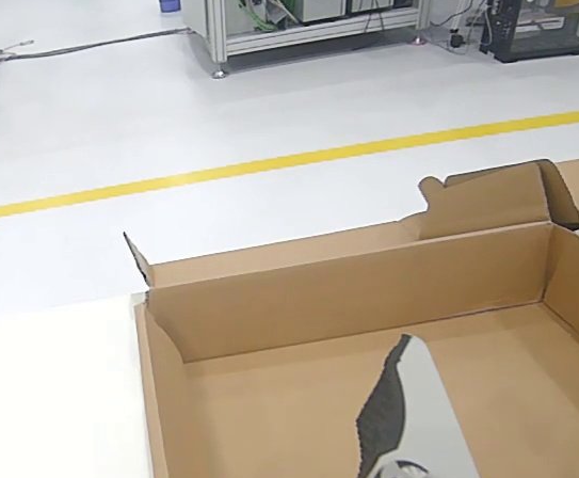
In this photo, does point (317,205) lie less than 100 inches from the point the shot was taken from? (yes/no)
Yes.
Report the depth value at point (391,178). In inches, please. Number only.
84
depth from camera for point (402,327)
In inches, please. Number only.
17
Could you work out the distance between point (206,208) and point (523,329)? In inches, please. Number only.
63
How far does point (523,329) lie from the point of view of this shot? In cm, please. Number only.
44
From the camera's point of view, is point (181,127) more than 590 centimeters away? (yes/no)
No.
